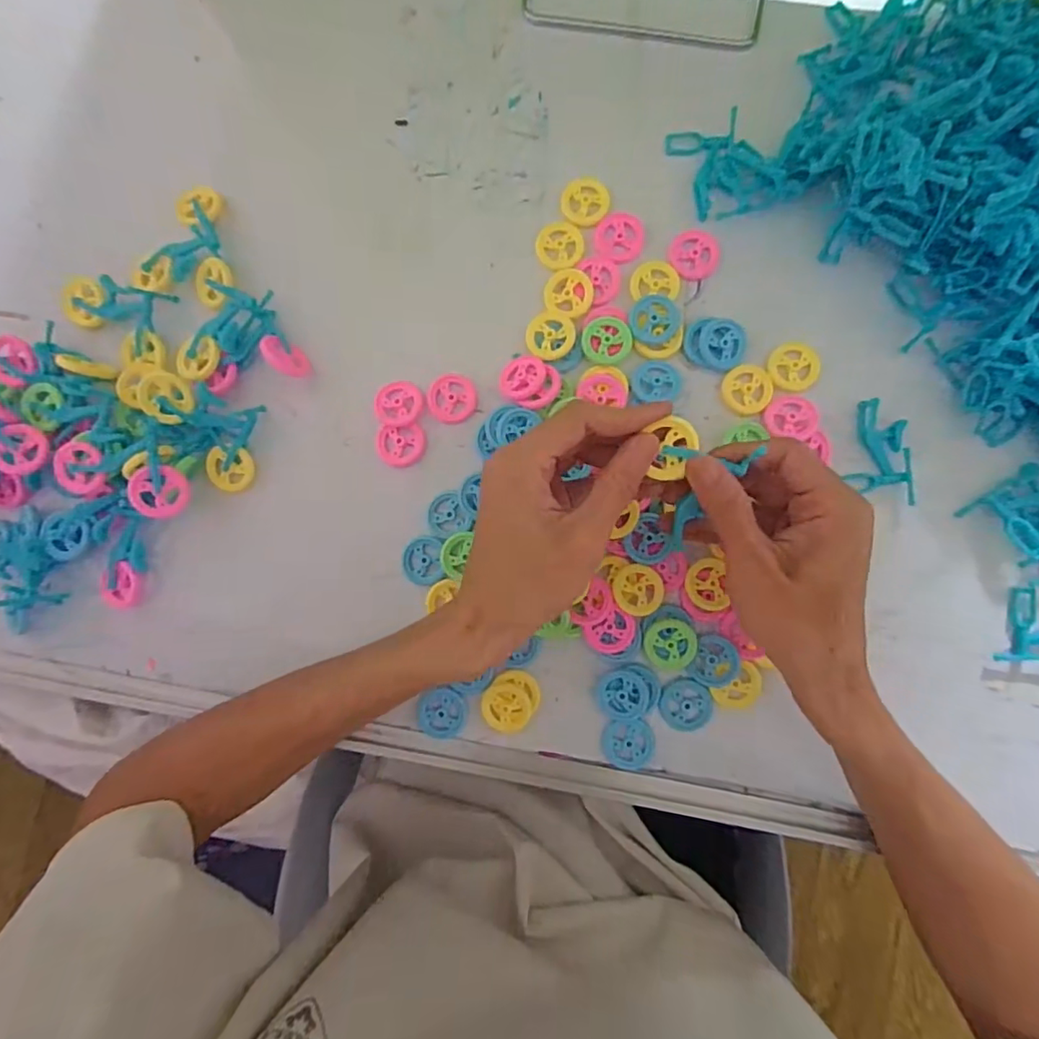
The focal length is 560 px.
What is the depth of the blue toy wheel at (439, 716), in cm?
33.3
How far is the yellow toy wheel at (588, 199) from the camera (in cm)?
34.2
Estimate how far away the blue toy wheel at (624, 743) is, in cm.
32.4
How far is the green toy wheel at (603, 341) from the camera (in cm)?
33.3
